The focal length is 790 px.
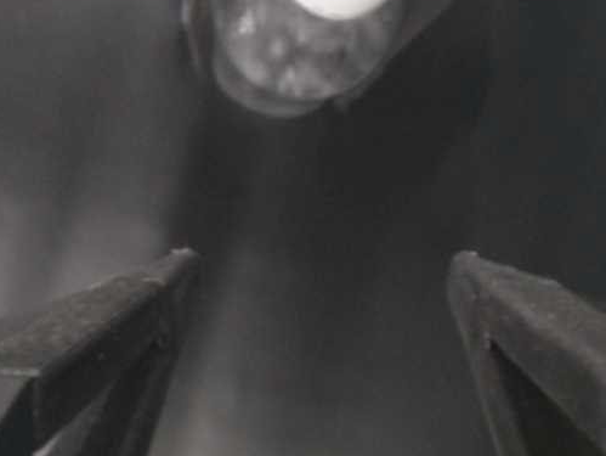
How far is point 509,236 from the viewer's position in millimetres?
405

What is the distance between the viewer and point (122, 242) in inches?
15.04

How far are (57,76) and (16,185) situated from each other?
55mm

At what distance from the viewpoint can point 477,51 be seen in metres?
0.398

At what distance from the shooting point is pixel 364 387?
400 mm

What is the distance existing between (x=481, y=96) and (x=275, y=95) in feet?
0.478

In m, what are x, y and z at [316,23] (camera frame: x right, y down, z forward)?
(0.004, -0.061, 0.239)

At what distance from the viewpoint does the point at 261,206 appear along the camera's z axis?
0.391 m

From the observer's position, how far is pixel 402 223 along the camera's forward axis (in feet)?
1.310

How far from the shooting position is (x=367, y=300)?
39.9cm

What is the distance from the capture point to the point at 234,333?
0.392m

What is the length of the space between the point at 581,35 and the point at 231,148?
0.188 meters

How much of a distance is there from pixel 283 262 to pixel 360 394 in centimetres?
7.8

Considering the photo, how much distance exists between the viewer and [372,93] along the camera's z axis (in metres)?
0.394

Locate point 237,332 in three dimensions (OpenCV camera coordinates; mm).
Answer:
(-33, 52, 393)

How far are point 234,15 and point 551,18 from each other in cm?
20.0

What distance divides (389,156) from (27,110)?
175mm

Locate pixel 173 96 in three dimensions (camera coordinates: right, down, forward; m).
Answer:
(-0.062, -0.063, 0.380)
